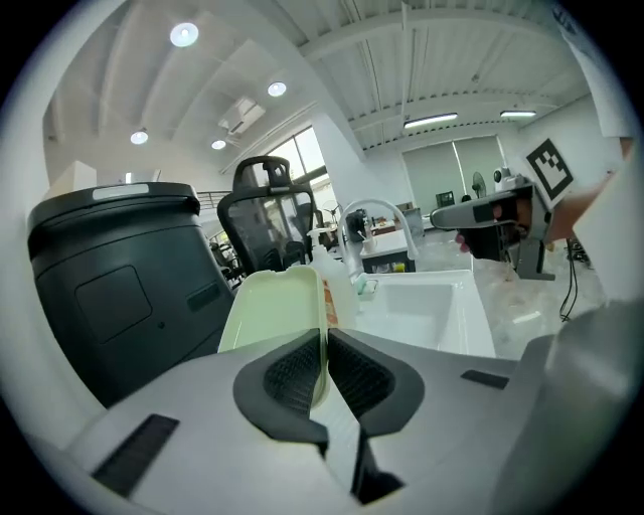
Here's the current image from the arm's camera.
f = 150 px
As far as I can tell, point (334, 213) is 500 cm from the camera.
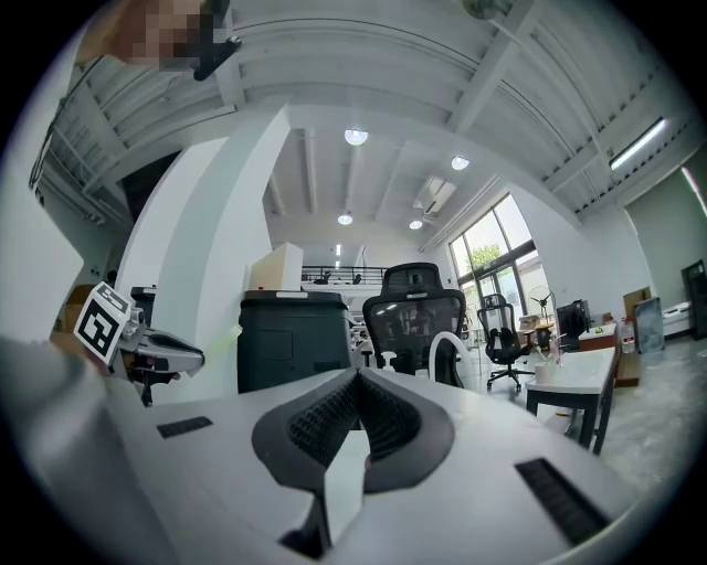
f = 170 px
As far as I can tell, the dark cabinet near (293, 337) is 68 cm from the camera.
